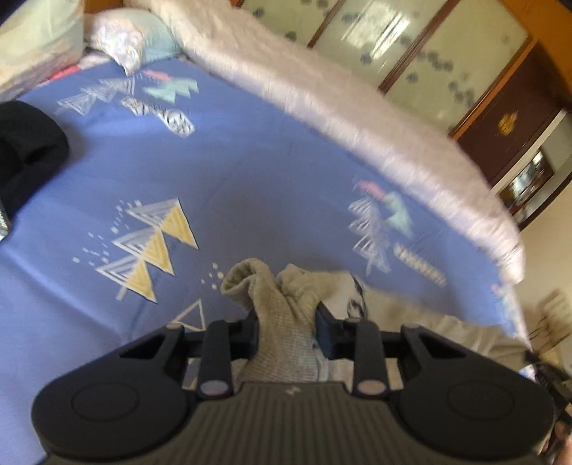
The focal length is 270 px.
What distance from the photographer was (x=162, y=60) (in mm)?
528

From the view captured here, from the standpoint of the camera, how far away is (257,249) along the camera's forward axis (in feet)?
1.052

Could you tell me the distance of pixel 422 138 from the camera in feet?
3.125

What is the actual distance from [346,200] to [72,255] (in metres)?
0.453

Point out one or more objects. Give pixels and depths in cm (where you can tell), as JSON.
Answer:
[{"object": "black garment", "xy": [25, 153]}, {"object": "grey pants", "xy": [286, 307]}, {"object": "blue patterned bed sheet", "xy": [250, 171], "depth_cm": 40.4}, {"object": "white quilt", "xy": [357, 118], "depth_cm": 69.7}]

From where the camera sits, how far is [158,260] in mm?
244

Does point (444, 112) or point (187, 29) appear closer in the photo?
point (187, 29)

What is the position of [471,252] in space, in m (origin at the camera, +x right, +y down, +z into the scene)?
(0.594, 0.017, 0.745)

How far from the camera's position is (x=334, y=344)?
99 millimetres

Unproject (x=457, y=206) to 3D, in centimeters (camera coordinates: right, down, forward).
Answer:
(50.9, -12.8, 70.7)

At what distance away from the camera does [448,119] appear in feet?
5.507

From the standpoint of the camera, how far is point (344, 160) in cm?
61.6

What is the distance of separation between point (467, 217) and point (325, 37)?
162.9 centimetres

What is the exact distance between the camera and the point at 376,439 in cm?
4.2

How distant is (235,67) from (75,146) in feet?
1.608

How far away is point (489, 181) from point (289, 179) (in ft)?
8.999

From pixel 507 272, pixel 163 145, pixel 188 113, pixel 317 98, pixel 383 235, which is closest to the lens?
pixel 163 145

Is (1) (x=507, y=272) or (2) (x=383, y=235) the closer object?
(2) (x=383, y=235)
